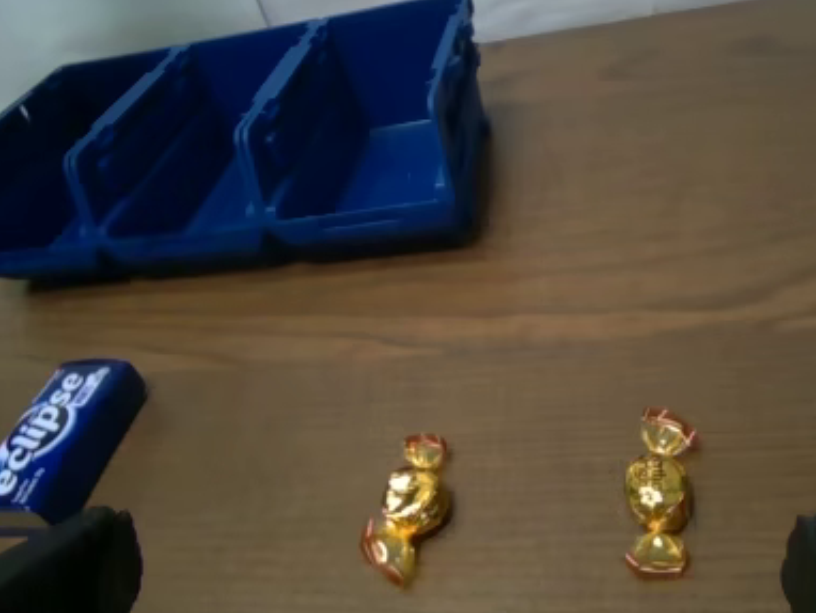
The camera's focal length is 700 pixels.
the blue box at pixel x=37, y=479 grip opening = 1.7 inches
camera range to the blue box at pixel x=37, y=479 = 10.7 inches
